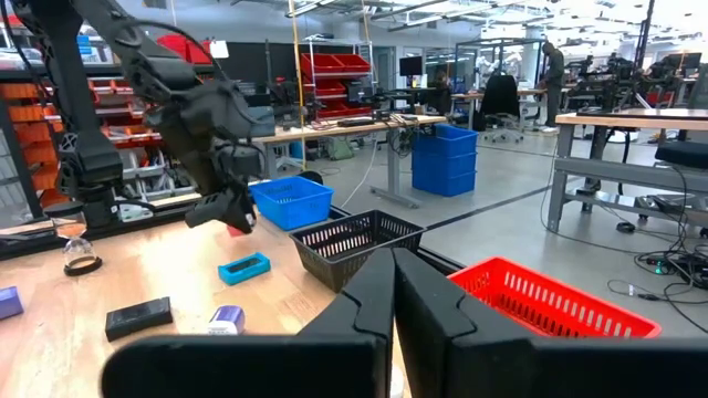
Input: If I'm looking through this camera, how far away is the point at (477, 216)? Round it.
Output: approx. 9 feet
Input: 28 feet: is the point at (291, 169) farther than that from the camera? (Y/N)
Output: N
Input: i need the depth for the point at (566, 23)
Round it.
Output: approx. 15 feet
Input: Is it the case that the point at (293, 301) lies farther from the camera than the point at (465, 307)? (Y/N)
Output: Y
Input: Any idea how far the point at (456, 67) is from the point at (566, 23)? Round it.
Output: approx. 5 feet
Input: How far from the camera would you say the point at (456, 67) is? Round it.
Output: approx. 17 feet
